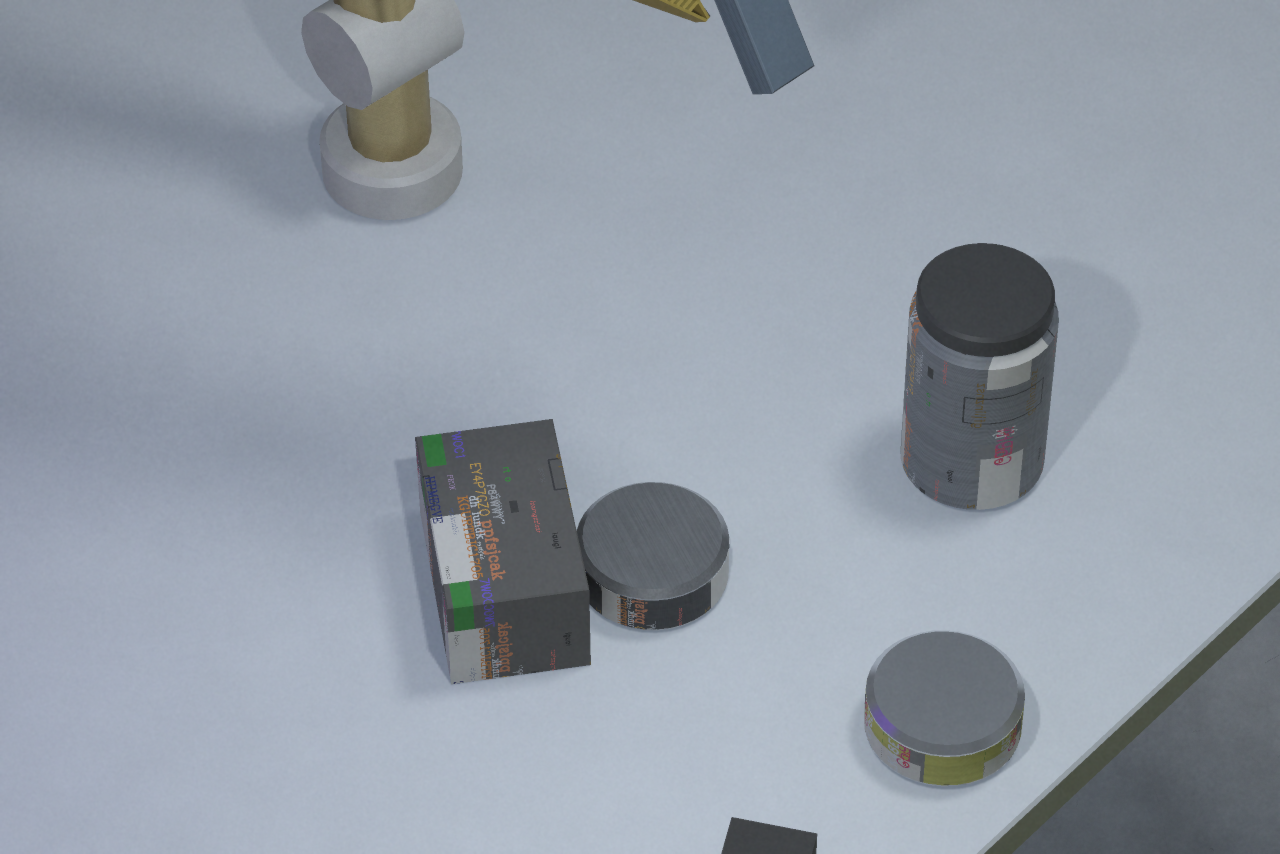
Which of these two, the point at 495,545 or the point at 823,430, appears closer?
the point at 495,545

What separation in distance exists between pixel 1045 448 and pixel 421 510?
35.4 centimetres

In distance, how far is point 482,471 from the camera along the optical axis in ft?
7.40

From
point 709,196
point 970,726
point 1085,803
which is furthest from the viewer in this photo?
point 1085,803

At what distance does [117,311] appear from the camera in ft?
7.97

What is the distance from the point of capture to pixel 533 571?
86.92 inches

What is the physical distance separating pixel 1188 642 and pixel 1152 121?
411mm

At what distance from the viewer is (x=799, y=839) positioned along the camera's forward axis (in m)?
2.11

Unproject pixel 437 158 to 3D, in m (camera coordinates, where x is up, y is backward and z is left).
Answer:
(0.161, -2.464, 0.121)

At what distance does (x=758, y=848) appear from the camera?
2.11 metres

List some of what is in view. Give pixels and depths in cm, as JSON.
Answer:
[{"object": "jar", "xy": [979, 376], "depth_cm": 223.2}, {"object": "box", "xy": [503, 551], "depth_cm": 221.7}]

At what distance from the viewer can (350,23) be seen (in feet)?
7.80

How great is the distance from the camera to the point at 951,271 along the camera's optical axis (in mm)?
2250

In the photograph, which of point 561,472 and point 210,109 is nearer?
point 561,472

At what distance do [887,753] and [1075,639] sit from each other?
0.461 feet

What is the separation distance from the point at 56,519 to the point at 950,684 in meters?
0.52

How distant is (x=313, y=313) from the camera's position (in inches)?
95.55

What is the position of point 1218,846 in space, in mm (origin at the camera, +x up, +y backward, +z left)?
(-333, -3260, -459)
